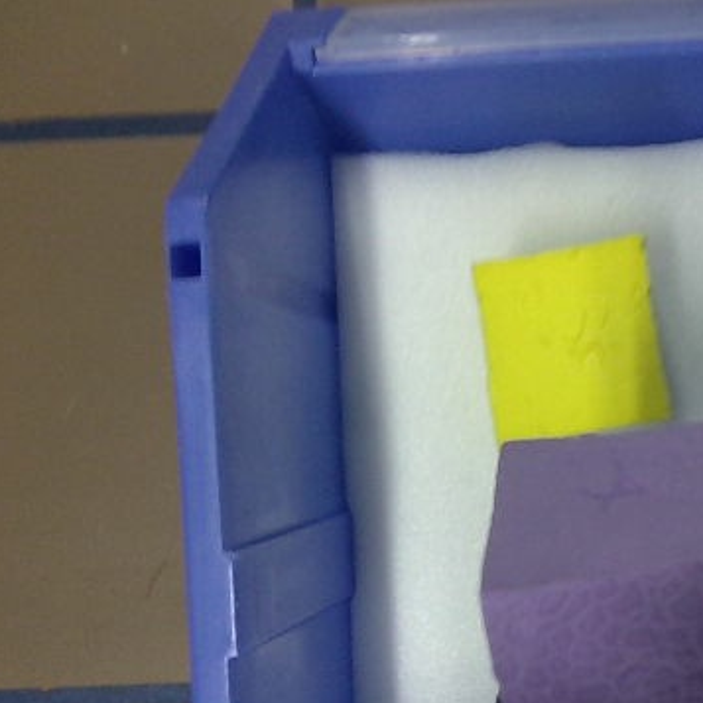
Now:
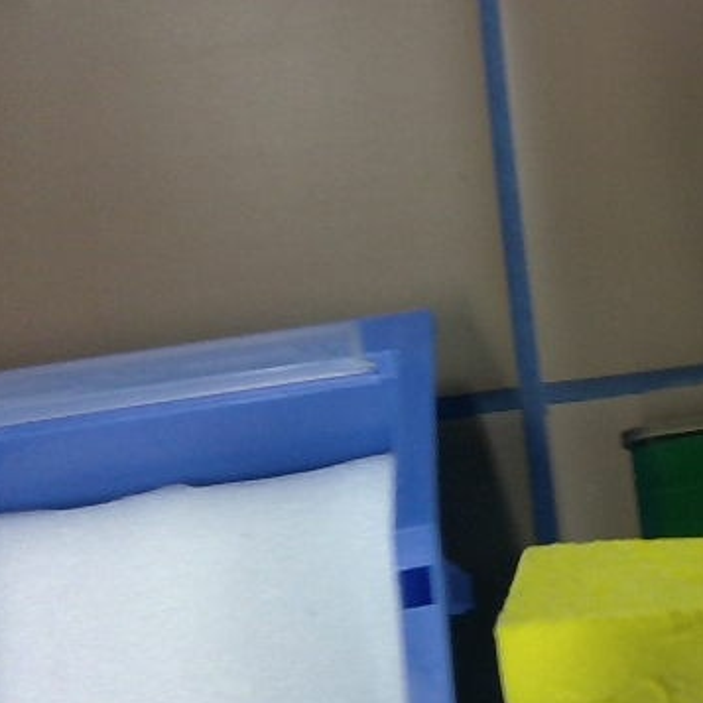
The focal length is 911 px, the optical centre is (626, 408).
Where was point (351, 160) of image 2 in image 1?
hidden
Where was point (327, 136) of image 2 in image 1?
hidden
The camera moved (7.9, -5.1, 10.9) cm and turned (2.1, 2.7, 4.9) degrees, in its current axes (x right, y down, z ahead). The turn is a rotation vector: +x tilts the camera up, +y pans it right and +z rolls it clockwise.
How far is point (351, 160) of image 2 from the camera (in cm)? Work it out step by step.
Same point in image 1: hidden, so can't triangulate
Depth ~ 37.8 cm
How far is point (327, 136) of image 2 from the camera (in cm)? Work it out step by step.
Same point in image 1: hidden, so can't triangulate
Depth ~ 37.8 cm
